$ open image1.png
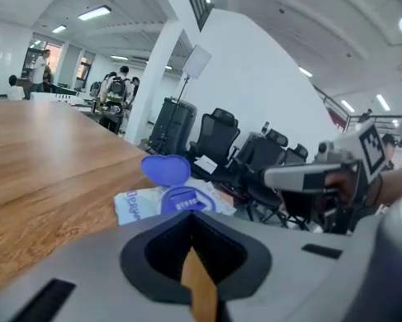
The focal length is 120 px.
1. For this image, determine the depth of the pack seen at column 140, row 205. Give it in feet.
About 0.6 feet.
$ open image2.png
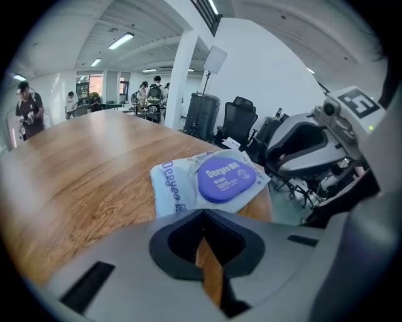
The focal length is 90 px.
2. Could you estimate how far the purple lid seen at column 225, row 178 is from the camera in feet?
Approximately 0.4 feet.
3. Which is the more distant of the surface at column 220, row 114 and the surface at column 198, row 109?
The surface at column 220, row 114 is deeper.
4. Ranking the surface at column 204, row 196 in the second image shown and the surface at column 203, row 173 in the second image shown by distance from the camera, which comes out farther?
It would be the surface at column 203, row 173 in the second image shown.
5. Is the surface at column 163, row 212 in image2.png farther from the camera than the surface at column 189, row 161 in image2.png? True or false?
false
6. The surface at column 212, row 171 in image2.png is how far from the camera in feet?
Roughly 0.5 feet from the viewpoint.
